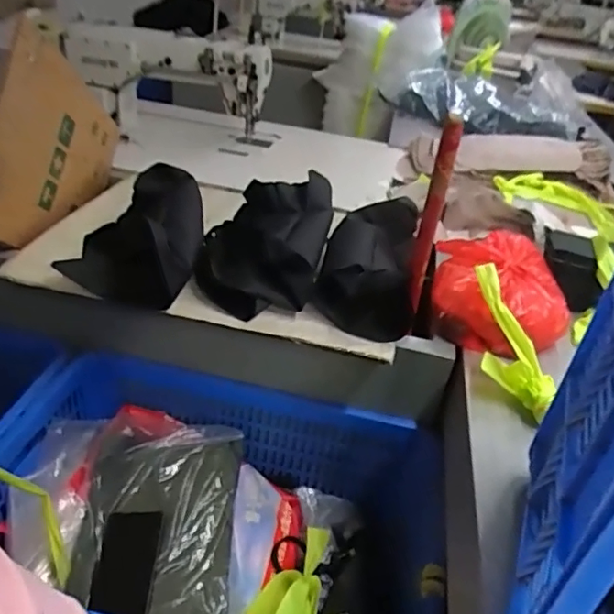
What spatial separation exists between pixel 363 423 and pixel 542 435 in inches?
13.60

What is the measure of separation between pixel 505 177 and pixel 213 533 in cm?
99.1

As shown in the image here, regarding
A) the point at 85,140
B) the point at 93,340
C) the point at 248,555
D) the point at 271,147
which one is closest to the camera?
the point at 248,555

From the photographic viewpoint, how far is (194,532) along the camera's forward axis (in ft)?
2.582

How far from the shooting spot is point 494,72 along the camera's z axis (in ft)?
6.760

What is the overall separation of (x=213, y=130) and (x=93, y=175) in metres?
0.501

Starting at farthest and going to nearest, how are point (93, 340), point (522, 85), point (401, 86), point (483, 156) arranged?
point (522, 85) → point (401, 86) → point (483, 156) → point (93, 340)

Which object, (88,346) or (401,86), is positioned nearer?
(88,346)

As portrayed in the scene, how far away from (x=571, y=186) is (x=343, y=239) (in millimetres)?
682

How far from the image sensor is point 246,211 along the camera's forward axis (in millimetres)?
956

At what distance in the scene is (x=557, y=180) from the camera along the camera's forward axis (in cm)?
126.7

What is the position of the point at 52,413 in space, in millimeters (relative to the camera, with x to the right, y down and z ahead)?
(-391, 164, 854)

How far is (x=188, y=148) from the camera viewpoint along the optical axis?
4.641 feet

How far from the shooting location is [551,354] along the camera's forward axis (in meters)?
0.835

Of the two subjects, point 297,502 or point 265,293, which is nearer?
point 265,293

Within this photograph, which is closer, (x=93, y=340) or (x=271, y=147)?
(x=93, y=340)

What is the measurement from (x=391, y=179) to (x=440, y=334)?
0.595 m

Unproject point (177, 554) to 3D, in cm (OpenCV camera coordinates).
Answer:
(-17.9, 34.3, 76.9)

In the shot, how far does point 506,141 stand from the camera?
56.71 inches

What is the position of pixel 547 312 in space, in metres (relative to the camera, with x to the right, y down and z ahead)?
(0.347, 0.007, 0.801)

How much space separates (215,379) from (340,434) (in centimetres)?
22.7

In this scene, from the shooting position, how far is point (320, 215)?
90.6cm

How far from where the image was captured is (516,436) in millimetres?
692
